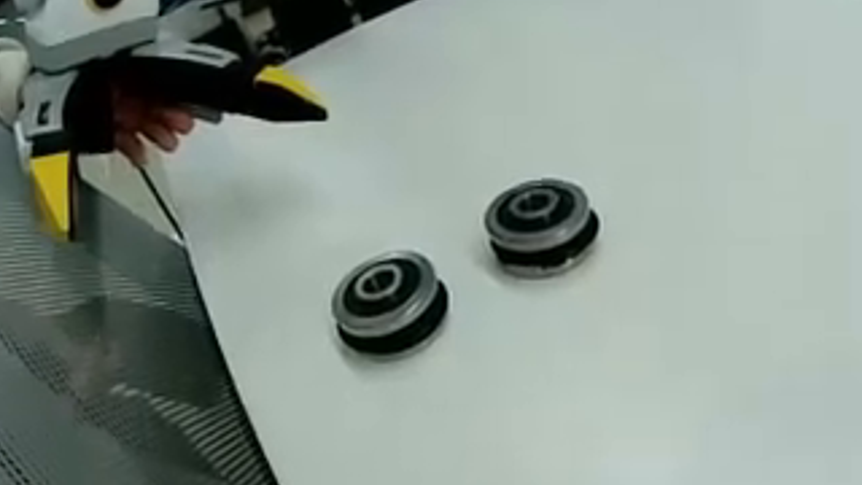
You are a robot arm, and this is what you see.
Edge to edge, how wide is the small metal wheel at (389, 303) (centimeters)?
4 cm
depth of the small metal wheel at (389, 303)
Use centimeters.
21 cm
